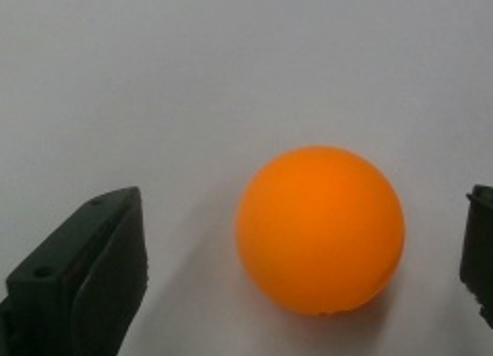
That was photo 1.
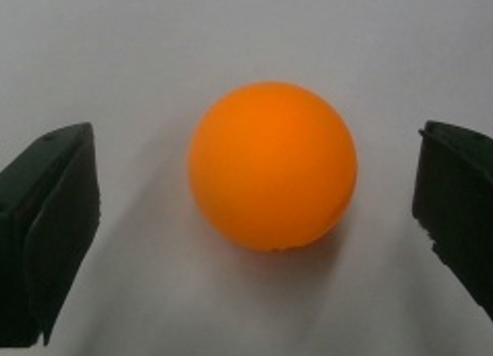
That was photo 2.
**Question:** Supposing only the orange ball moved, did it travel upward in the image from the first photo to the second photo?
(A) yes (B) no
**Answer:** (A) yes

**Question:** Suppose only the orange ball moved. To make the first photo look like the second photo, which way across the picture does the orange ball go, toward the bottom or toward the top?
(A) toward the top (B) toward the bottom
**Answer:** (A) toward the top

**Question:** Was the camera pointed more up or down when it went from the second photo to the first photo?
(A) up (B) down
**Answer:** (A) up

